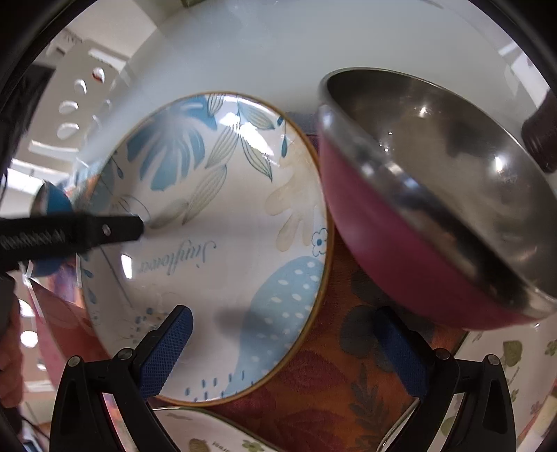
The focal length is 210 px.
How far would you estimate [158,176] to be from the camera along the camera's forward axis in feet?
0.460

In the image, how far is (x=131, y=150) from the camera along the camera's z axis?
0.138 meters

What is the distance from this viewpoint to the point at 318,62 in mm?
124
